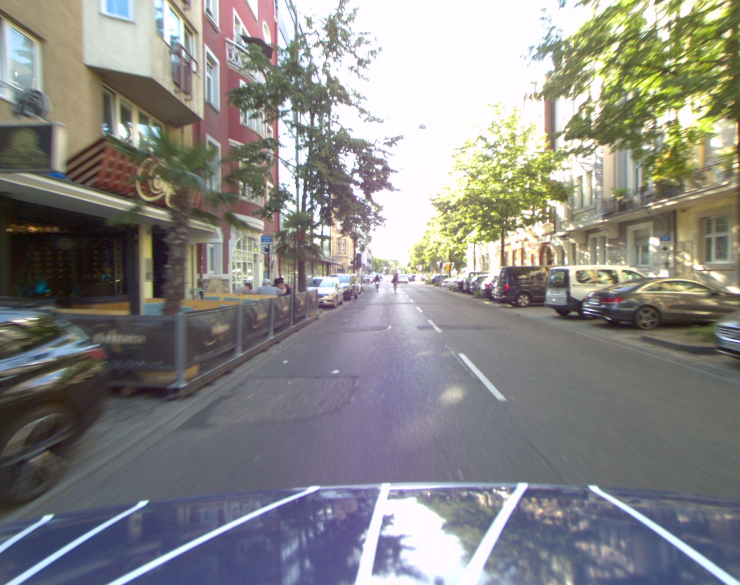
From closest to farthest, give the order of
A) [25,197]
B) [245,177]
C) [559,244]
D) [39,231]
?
[245,177], [25,197], [39,231], [559,244]

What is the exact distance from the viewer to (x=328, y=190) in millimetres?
17077

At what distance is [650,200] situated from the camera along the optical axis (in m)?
18.5

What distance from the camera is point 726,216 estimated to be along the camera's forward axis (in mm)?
14471

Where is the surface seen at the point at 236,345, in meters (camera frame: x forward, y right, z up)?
(7.03, -2.25, -0.90)

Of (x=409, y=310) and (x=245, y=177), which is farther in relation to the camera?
(x=409, y=310)

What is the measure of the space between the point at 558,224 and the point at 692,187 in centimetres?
1329

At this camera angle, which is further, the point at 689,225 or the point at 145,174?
the point at 689,225

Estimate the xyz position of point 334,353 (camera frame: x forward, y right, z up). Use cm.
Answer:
(879, -73, -131)

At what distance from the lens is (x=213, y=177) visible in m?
5.33

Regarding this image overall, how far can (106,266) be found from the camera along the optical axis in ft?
49.1

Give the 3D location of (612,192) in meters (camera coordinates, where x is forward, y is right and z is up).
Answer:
(20.96, 13.06, 5.36)

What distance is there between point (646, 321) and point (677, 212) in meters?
9.55

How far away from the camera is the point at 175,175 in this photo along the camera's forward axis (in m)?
5.24

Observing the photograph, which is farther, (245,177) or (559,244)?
(559,244)

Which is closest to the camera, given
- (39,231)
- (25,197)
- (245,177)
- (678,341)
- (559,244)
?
(245,177)

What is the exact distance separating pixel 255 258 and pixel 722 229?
21731 mm

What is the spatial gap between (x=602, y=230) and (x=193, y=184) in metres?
22.4

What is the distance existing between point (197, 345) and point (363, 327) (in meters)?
7.71

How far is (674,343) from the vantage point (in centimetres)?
860

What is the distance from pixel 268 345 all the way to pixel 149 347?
3.85m

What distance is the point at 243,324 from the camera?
736cm

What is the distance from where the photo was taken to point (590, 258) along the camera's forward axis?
2448 cm
